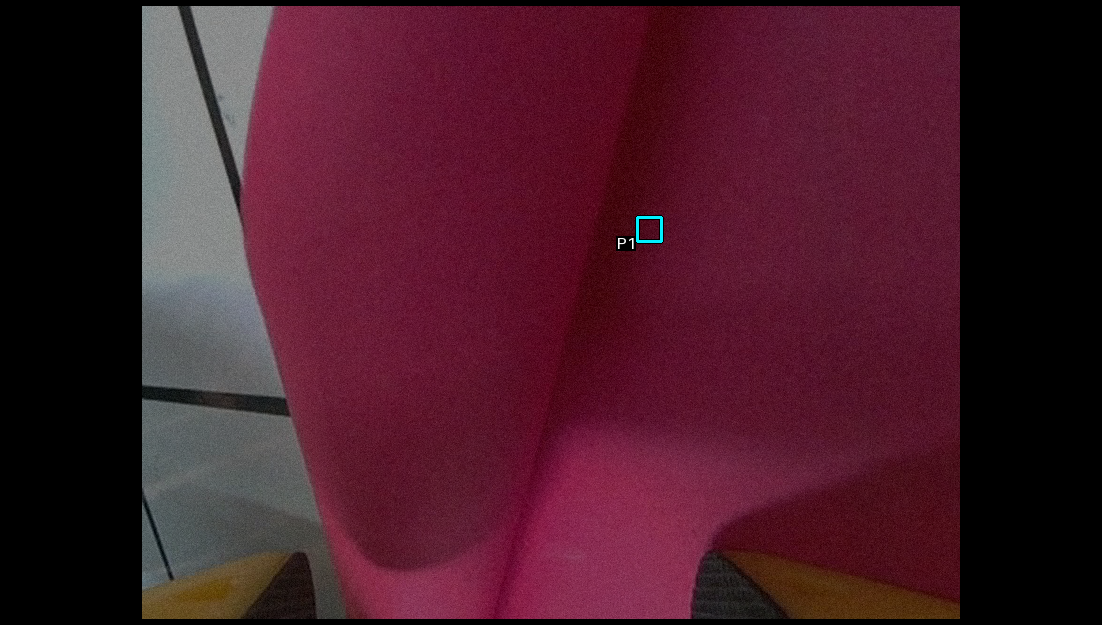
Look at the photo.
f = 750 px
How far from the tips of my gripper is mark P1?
Around 47 millimetres
